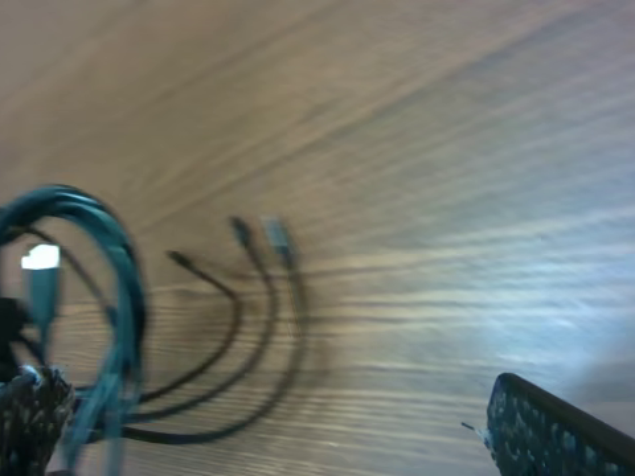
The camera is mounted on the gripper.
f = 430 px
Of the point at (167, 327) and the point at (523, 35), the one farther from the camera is the point at (167, 327).
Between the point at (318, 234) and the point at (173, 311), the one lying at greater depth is the point at (173, 311).
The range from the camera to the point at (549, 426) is 78mm.
